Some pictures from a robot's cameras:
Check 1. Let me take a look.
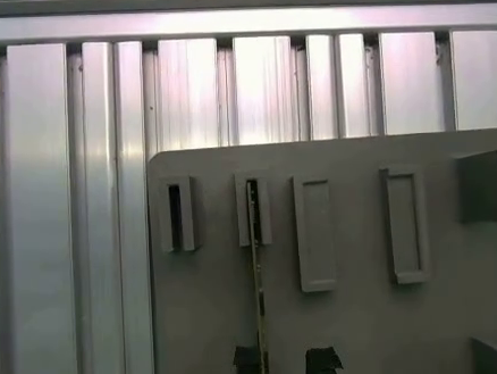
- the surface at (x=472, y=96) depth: 24.4 centimeters
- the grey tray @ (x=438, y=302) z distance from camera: 23.0 centimeters
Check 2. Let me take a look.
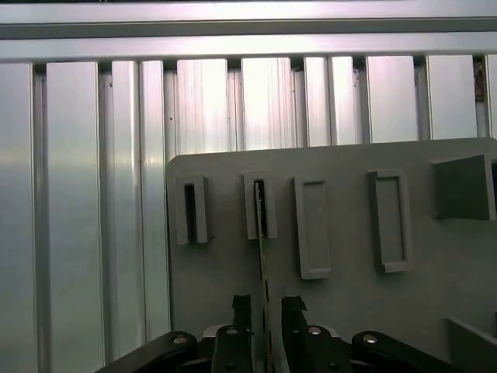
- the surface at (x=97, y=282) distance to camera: 18.4 centimeters
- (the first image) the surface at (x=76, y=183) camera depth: 23.9 centimeters
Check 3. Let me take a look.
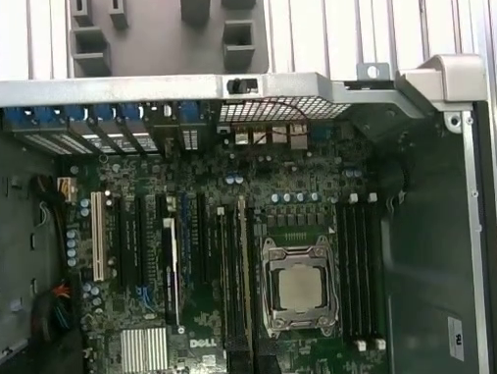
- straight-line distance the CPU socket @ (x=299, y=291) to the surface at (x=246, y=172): 13.0 centimeters
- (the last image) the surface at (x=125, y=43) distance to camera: 41.1 centimeters
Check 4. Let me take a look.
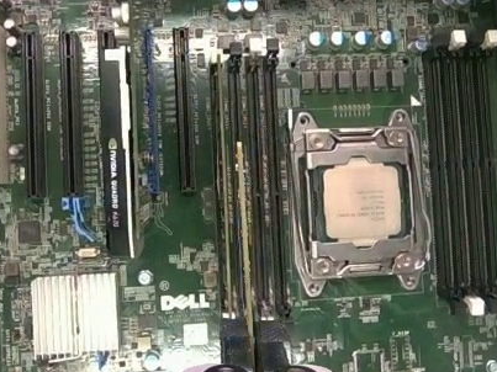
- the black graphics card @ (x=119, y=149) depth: 19.7 centimeters
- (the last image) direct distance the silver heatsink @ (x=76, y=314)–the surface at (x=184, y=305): 5.7 centimeters
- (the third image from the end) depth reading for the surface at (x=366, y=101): 19.5 centimeters
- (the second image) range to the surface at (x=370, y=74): 19.5 centimeters
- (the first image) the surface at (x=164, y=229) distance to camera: 21.0 centimeters
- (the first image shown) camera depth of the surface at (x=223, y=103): 24.4 centimeters
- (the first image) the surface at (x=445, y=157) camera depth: 23.4 centimeters
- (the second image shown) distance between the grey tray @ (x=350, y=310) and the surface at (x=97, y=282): 15.2 centimeters
